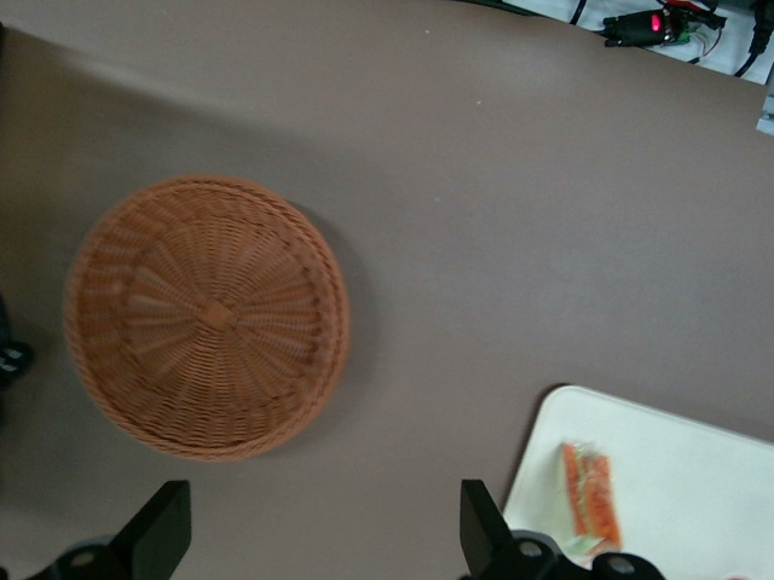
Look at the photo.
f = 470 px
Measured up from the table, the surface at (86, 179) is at zero centimetres.
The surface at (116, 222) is five centimetres above the table.
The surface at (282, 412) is three centimetres above the table.
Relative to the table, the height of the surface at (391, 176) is zero centimetres.
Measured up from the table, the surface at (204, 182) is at five centimetres.
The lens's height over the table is fifty-two centimetres.
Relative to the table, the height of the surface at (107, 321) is three centimetres.
